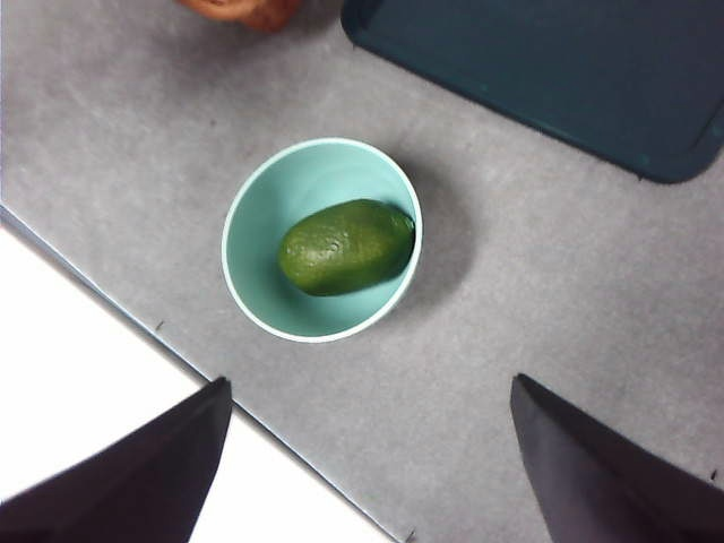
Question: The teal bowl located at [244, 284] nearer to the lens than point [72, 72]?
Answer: Yes

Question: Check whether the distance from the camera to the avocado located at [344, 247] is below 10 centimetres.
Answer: No

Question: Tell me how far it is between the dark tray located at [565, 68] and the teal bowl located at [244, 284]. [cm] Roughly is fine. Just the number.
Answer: 24

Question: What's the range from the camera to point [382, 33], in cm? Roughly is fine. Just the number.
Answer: 37

